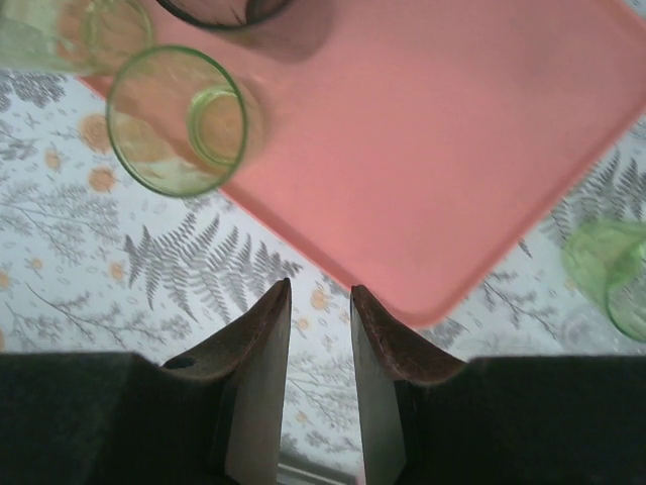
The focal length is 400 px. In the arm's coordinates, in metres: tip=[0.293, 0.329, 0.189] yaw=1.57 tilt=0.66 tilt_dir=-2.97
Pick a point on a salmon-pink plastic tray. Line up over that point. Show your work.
Salmon-pink plastic tray: at (440, 120)
Going straight down, the gripper lands at: (350, 217)
Error right in the picture ~ 0.064 m
Error up in the picture ~ 0.075 m
Picture right, in the arm's axes = (cos(yaw), sin(yaw)) = (cos(1.57), sin(1.57)) = (0.001, 1.000)
Picture up, in the arm's axes = (-sin(yaw), cos(yaw)) = (-1.000, 0.001)
Move = error right * picture right + error up * picture up = 0.064 * (0.001, 1.000) + 0.075 * (-1.000, 0.001) = (-0.075, 0.064) m
New position = tip + move = (0.293, 0.329) + (-0.075, 0.064) = (0.218, 0.393) m
Distance to move = sqrt((-0.075)**2 + 0.064**2) = 0.099 m
Lined up already (within 0.02 m)? 0.099 >= 0.02, so no
